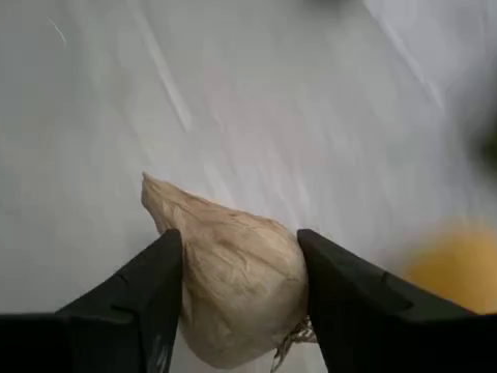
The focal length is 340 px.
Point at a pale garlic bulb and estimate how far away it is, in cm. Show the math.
Location: (229, 263)
Opposite edges: (183, 281), (299, 246)
Size in the image = sqrt((299 - 183)^2 + (281 - 246)^2) = 121 px
Actual size: about 3.4 cm
Distance = focal length * actual size / size in the image = 340 * 3.4 / 121 = 9.6 cm
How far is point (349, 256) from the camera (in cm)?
8.4
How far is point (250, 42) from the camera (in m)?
0.23
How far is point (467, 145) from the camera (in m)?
0.22
